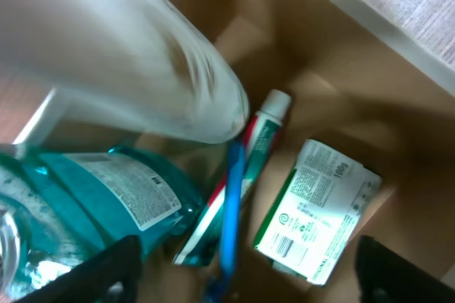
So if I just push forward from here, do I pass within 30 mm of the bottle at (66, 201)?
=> No
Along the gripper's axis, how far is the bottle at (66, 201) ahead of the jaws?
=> Roughly 1.4 cm.
